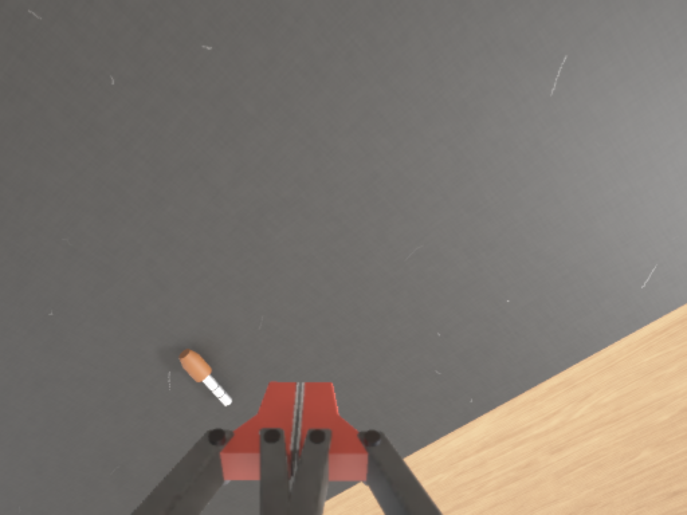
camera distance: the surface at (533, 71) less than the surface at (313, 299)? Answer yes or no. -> yes
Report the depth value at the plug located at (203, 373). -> In camera coordinates, the plug located at (203, 373) has a depth of 0.318 m.
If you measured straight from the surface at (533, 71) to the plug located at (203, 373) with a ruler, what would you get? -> Taking depth into account, the surface at (533, 71) and the plug located at (203, 373) are 0.255 m apart.
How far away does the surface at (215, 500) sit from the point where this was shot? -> In camera coordinates, the surface at (215, 500) has a depth of 0.411 m.
